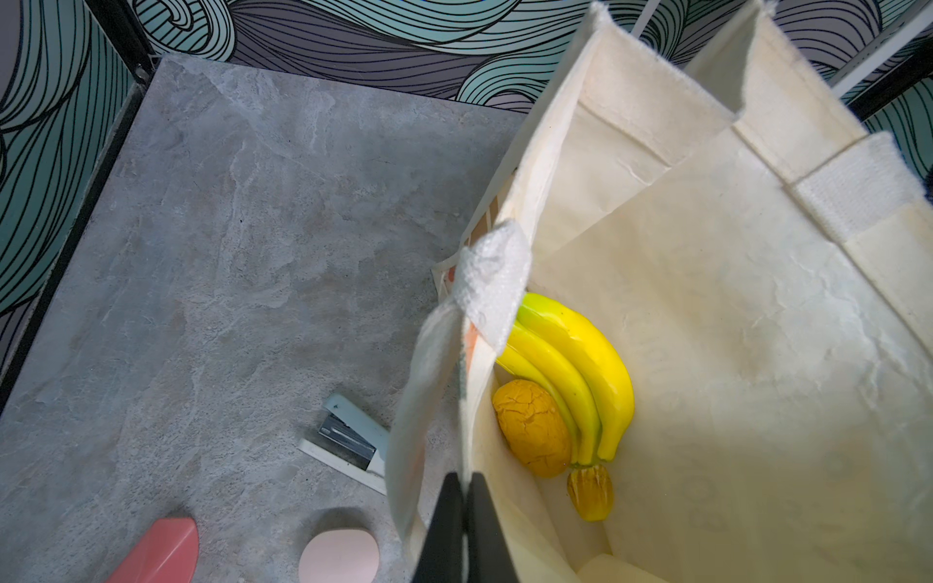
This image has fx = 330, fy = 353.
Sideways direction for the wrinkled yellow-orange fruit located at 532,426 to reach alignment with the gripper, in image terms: left.
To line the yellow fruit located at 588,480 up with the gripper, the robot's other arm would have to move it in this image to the left.
